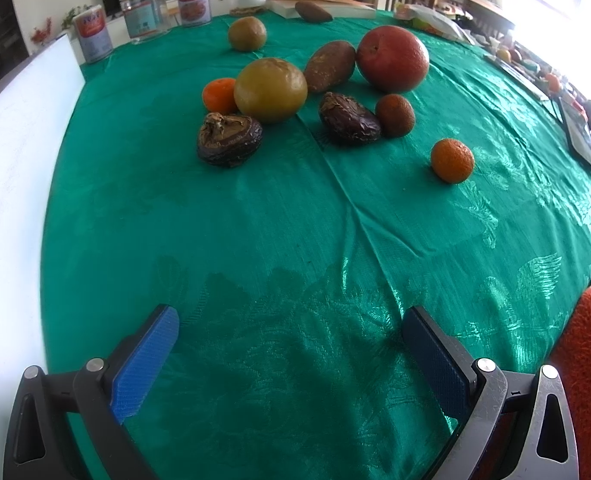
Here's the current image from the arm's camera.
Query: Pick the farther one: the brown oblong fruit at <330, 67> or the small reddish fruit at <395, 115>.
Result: I think the brown oblong fruit.
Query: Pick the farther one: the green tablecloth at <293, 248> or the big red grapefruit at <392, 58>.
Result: I think the big red grapefruit.
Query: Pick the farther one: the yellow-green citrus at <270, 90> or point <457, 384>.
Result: I think the yellow-green citrus at <270, 90>.
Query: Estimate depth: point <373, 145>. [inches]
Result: Point <373, 145> sits about 6.8 inches away.
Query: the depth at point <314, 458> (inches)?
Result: Roughly 3.2 inches from the viewpoint.
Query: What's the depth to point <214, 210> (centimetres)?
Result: 14.2 centimetres, roughly.
